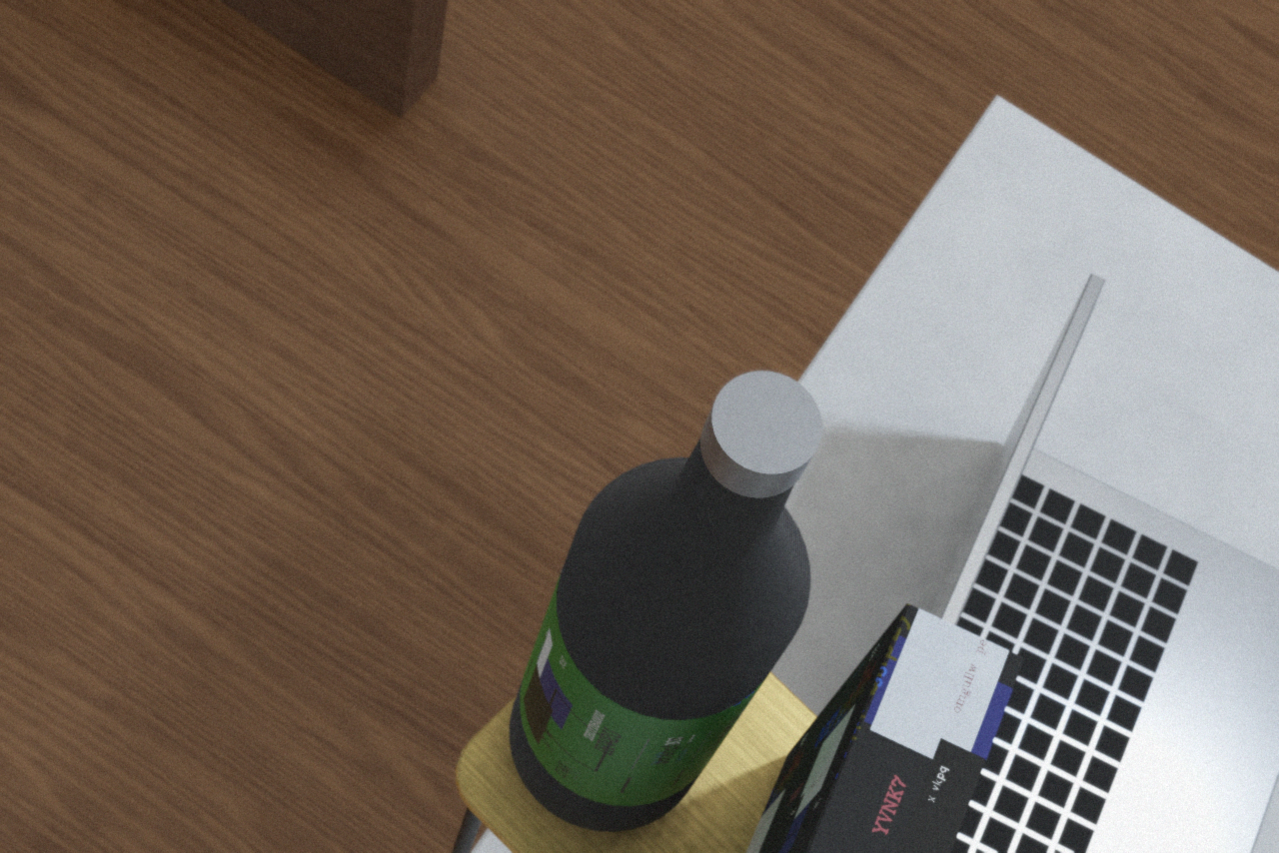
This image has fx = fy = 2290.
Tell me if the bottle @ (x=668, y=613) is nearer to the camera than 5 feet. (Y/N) Y
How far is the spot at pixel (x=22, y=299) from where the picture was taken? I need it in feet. 7.4 feet
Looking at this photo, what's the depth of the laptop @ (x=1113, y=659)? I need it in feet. 4.1 feet
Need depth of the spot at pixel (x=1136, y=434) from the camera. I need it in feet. 4.3 feet
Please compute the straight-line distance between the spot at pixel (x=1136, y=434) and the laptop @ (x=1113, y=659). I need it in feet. 0.5 feet
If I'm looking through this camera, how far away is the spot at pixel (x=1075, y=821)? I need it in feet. 3.9 feet
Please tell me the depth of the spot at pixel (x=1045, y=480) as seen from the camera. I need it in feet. 4.2 feet
